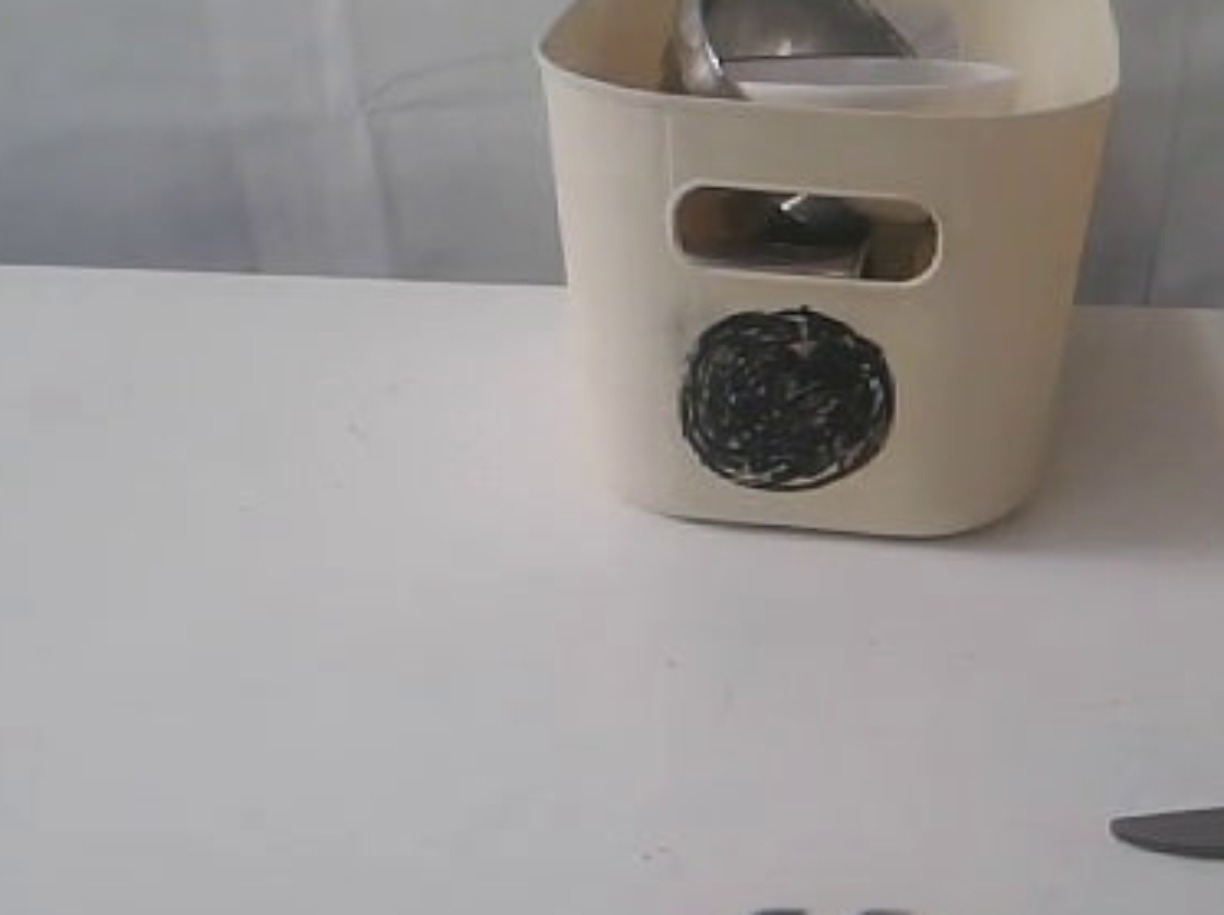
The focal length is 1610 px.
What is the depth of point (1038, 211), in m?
0.559
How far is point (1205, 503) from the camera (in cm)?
63.7
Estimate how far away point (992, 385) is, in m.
0.577
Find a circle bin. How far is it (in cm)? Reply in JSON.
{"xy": [871, 401], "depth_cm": 57.3}
